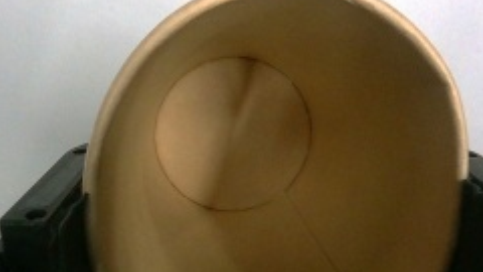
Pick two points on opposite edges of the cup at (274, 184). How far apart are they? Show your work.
Physical size: about 6.6 cm
Edge pixels: (85, 184), (459, 184)
Size in pixels = 459 - 85 = 374 px
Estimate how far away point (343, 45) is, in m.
0.088
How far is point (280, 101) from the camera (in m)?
0.141
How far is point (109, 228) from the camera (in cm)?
8.0
